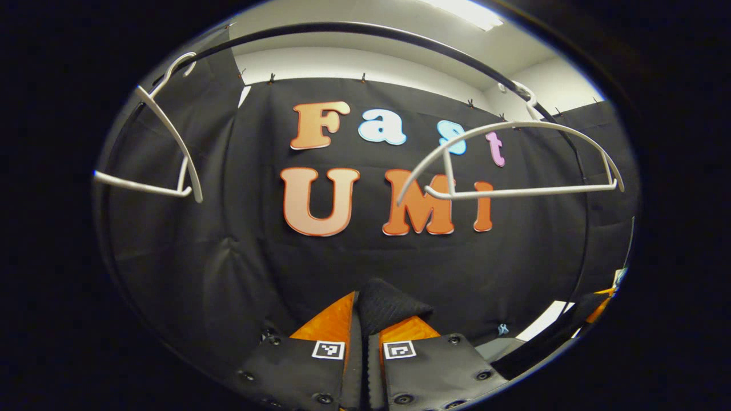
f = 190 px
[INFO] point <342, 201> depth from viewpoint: 678 millimetres
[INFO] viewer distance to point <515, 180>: 757 millimetres
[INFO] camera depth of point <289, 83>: 788 millimetres
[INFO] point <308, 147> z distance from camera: 708 millimetres
